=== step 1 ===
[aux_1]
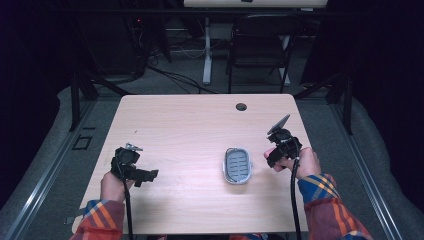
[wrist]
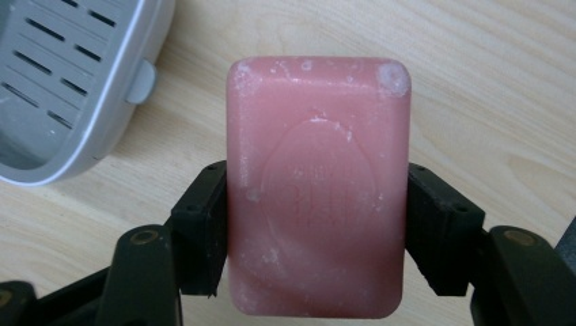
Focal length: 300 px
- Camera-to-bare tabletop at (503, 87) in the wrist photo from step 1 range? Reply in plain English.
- It's roughly 0.173m from the lens.
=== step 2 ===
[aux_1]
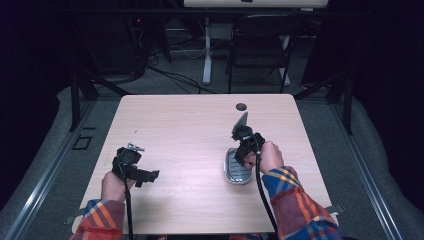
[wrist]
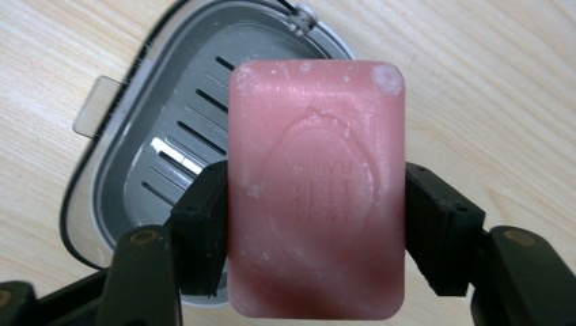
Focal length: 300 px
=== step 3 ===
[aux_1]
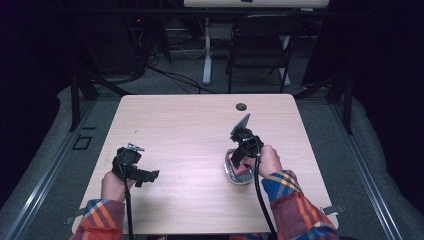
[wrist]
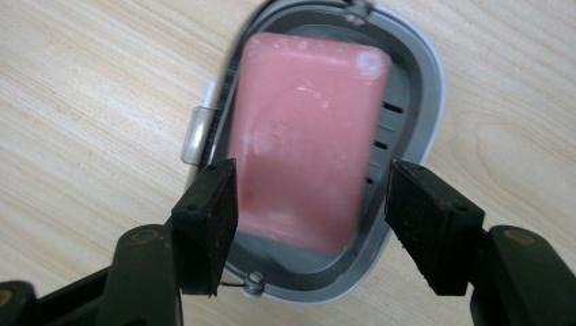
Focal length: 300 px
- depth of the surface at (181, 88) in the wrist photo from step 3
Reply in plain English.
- 0.169m from the camera.
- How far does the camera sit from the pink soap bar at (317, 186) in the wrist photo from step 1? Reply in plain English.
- The camera is 0.078m from the pink soap bar at (317, 186) in the wrist photo from step 1.
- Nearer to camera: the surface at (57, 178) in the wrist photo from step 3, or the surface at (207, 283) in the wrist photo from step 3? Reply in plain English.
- Pretty sure it's the surface at (207, 283) in the wrist photo from step 3.
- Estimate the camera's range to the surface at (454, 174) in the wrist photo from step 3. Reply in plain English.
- The depth is 0.166m.
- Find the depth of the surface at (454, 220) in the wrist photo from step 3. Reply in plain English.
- About 0.069m from the camera.
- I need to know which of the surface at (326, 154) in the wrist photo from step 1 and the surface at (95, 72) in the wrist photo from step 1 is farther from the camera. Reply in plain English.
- Looks like the surface at (95, 72) in the wrist photo from step 1.
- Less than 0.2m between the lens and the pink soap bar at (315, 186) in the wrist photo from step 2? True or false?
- true
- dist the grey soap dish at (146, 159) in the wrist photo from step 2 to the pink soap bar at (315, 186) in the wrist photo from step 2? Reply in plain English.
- Estimated: 0.090m.
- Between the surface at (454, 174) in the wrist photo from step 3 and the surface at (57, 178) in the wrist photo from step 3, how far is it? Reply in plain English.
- That's roughly 0.240m.
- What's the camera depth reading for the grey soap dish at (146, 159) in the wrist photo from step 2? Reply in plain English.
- Approximately 0.133m.
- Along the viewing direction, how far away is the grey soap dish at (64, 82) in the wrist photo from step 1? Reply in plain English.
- Its depth is about 0.135m.
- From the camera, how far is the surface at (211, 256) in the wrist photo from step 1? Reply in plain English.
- Estimated at 0.072m.
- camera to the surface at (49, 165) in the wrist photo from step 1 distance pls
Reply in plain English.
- Its depth is about 0.124m.
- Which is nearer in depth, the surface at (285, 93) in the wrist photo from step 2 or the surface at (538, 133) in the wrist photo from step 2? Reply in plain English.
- The surface at (285, 93) in the wrist photo from step 2, I think.
